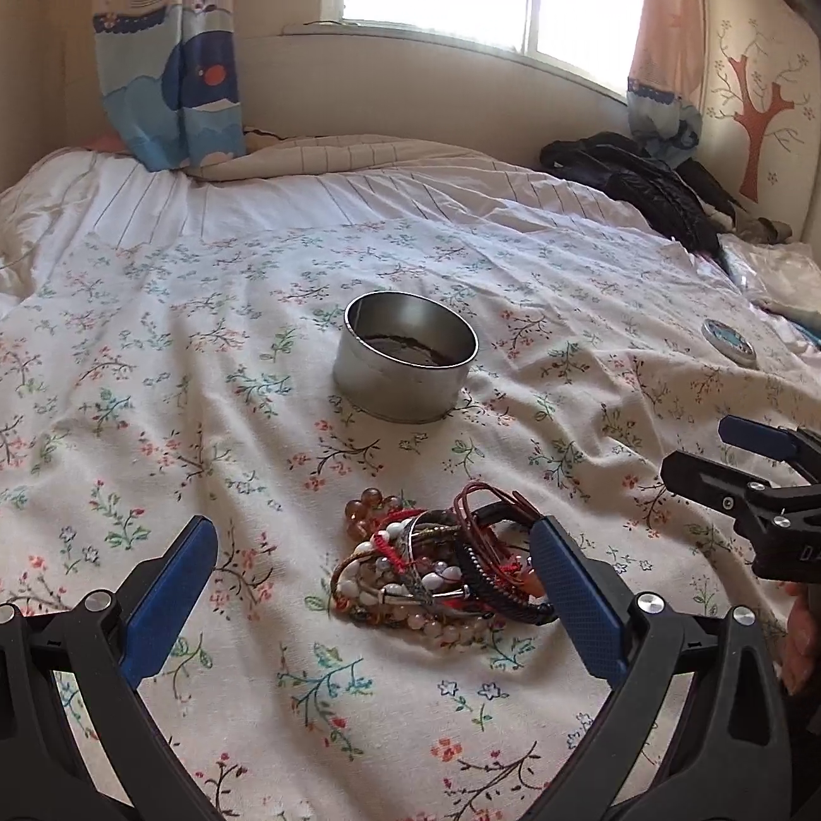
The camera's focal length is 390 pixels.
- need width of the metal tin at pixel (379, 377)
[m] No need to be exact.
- Around 0.09m across.
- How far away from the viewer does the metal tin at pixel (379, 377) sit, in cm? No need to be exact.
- Close to 24cm.
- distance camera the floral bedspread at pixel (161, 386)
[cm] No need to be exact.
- Somewhere near 28cm.
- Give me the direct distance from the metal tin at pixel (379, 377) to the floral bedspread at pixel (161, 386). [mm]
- approx 176mm
